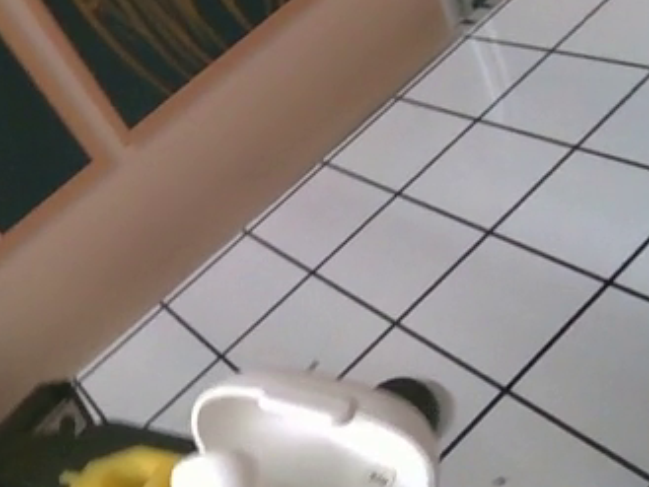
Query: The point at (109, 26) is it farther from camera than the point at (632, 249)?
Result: Yes.
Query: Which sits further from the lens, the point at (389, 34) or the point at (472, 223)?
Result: The point at (389, 34).
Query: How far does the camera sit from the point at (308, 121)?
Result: Approx. 81.3 centimetres.
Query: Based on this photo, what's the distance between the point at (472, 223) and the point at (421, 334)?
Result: Approx. 10.7 centimetres.
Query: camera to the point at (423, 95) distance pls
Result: Approx. 75.2 centimetres.
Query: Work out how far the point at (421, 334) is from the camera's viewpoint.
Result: Approx. 54.6 centimetres.
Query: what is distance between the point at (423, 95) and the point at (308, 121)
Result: Approx. 12.6 centimetres.
